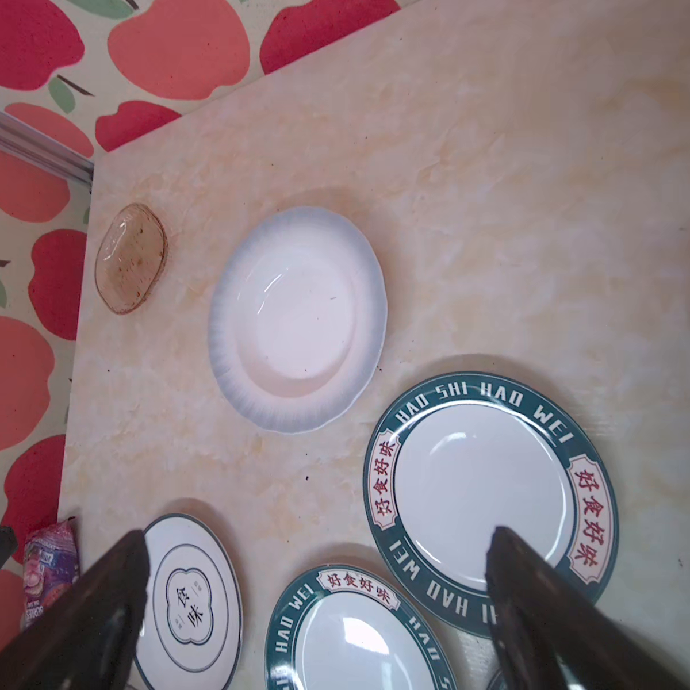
### Which direction and how far sideways to align the fingertips with the plain white plate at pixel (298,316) in cm?
1.8 centimetres to the left

### would 20 centimetres of forward travel leave the gripper short of the plain white plate
A) Yes B) No
A) Yes

